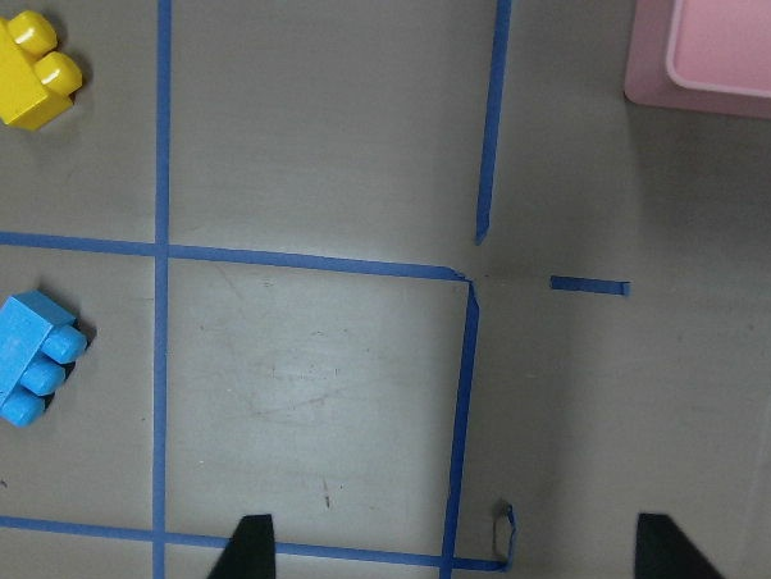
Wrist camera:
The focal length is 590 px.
### What's the along-axis gap between the gripper tips and the blue block at (41,340)? (in centimetres)
27 centimeters.

### How far past the fingertips, in the pointing direction, is the yellow block at (39,80)? (in centimetres)
26 centimeters.

### What is the lateral distance, with direction, from the gripper tips to the blue block at (41,340)? (in centimetres)
Left by 29 centimeters.

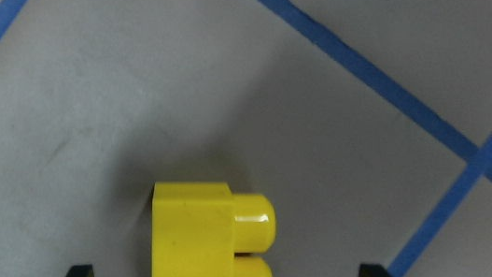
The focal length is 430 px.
### What's the along-axis gap between the gripper tips and the yellow block at (204,223)? (in centimetres)
3 centimeters.

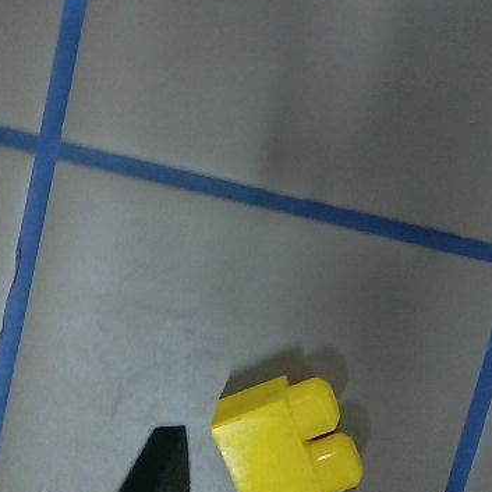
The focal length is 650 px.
### What's the along-axis gap between the gripper tips and the yellow block at (287,462)? (in centimetres)
13 centimeters.

